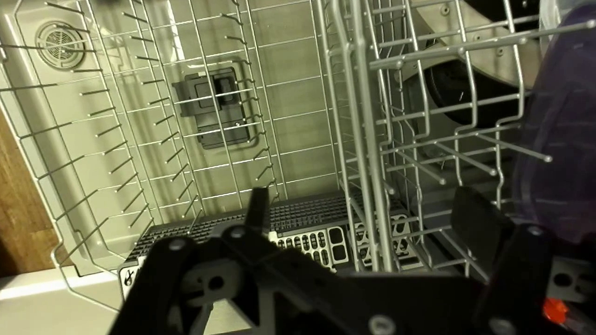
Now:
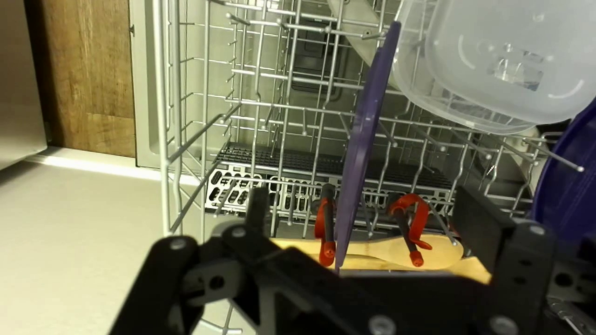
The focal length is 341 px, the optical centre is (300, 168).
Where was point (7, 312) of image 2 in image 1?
out of view
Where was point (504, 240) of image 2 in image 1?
on the gripper
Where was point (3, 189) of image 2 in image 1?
out of view
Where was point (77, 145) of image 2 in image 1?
[32, 268]
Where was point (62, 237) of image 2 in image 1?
out of view
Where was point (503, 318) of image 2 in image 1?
on the gripper
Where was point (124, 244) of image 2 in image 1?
out of view
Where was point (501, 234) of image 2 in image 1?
on the gripper
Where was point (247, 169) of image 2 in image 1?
hidden
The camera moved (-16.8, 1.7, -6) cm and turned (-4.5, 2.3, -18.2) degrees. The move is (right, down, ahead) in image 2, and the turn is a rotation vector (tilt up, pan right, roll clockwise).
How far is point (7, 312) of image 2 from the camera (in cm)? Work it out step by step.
In image 1: out of view, so can't triangulate
Depth ≈ 47.1 cm
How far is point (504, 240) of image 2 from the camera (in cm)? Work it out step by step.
In image 1: it moves with the camera, so can't triangulate
Depth ≈ 12.4 cm
